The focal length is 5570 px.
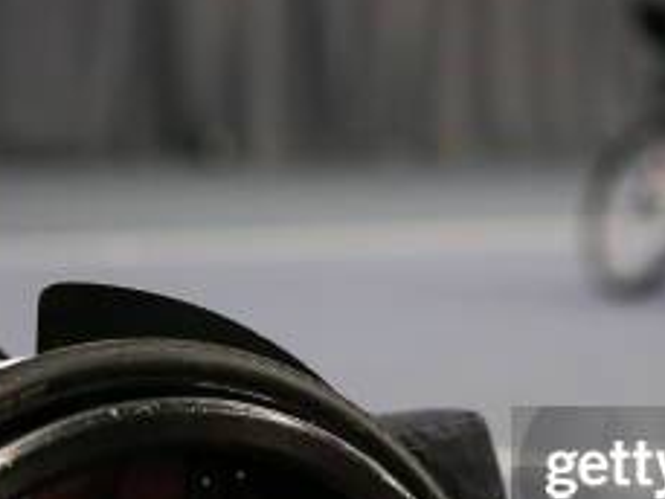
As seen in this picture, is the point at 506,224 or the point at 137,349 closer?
the point at 137,349

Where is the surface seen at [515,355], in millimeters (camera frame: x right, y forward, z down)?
(417, 12708, 242)

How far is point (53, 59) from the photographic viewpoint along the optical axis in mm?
27029

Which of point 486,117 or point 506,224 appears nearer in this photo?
point 506,224

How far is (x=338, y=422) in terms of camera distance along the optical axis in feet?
11.7

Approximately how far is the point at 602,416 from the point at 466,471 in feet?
21.3

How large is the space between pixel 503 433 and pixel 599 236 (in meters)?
5.35

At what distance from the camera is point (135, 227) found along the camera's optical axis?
63.6 feet

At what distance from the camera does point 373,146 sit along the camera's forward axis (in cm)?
2893

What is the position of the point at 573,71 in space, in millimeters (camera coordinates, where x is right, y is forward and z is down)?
(1293, 29895, -958)

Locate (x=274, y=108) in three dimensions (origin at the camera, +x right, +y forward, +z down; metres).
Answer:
(-0.29, 27.98, -0.71)

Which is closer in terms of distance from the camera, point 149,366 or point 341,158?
point 149,366

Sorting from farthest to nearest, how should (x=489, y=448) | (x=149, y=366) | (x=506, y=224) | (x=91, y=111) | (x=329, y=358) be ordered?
(x=91, y=111) → (x=506, y=224) → (x=329, y=358) → (x=489, y=448) → (x=149, y=366)

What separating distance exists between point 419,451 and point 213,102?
23.6 metres

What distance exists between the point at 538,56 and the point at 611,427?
20150mm

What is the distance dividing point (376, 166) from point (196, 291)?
13.2 m

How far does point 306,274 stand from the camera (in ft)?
53.8

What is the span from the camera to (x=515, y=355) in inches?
500

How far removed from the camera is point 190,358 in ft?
11.4

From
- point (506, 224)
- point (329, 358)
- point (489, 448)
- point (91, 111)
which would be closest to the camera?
point (489, 448)

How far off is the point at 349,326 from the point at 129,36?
45.6ft

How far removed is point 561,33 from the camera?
29.8m

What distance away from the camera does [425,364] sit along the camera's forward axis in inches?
484
